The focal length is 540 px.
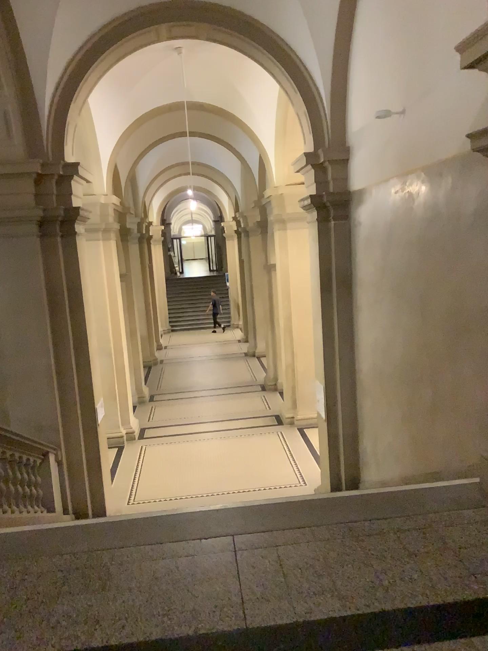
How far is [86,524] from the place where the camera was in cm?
296

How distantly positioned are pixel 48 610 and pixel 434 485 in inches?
84.5

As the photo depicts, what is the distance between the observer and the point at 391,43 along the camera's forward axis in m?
4.35

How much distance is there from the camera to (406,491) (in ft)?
10.1

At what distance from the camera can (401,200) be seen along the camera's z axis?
15.2ft

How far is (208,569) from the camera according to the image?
250 centimetres

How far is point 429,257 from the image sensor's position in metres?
4.21

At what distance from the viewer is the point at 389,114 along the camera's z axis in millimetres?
4492

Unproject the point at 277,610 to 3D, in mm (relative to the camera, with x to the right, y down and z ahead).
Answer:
(130, 1162, 2197)

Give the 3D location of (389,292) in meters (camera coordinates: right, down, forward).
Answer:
(1.32, -0.29, 4.98)

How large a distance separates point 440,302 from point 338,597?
99.1 inches

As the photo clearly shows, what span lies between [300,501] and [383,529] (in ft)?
1.64

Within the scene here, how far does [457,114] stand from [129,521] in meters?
3.30

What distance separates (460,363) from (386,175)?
1.78 meters

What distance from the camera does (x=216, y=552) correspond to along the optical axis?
2643 millimetres

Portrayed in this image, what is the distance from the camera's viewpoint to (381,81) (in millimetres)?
4520

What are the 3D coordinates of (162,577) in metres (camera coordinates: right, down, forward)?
(-0.37, 1.15, 2.46)
